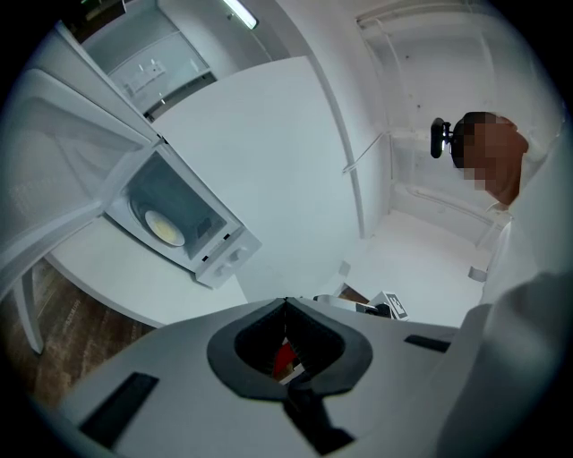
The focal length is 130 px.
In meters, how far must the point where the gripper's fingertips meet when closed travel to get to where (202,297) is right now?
0.421

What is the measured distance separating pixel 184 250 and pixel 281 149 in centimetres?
78.9

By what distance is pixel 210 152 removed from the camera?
0.601 m

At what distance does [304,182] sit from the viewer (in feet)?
3.346

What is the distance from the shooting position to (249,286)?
1.099m

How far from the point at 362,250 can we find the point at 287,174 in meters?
1.795

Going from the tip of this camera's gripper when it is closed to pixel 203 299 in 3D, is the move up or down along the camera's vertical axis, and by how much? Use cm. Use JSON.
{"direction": "down", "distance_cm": 16.8}

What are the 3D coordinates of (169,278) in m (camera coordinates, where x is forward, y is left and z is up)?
(0.307, 0.336, -0.137)

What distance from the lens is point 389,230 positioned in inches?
81.60

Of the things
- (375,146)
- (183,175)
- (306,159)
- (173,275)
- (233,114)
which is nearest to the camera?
(183,175)

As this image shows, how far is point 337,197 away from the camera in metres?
1.310

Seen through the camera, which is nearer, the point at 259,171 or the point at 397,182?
the point at 259,171

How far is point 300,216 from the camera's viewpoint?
44.37 inches

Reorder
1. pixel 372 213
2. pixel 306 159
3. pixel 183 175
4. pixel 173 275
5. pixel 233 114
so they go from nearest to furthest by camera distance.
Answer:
pixel 183 175
pixel 173 275
pixel 233 114
pixel 306 159
pixel 372 213

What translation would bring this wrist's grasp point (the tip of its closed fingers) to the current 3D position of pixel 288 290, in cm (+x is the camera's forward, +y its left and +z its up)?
(134.0, -1.2, -61.4)

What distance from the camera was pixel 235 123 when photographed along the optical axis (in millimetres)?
604

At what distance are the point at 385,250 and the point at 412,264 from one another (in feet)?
1.565

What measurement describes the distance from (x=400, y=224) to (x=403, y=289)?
116.9cm

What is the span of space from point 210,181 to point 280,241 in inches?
26.87

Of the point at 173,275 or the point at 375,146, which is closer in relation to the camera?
the point at 173,275

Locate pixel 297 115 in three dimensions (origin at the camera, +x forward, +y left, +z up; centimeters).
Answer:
(76.5, -7.3, 78.8)

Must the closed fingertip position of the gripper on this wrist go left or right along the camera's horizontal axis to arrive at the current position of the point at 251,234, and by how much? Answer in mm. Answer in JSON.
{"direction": "left", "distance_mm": 128}

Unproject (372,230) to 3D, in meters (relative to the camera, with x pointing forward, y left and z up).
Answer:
(2.078, -1.433, 0.009)

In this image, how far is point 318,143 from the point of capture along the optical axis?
94.3cm

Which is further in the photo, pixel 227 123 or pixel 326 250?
pixel 326 250

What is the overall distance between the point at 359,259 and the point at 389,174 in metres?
1.465

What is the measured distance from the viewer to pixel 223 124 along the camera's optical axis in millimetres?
573
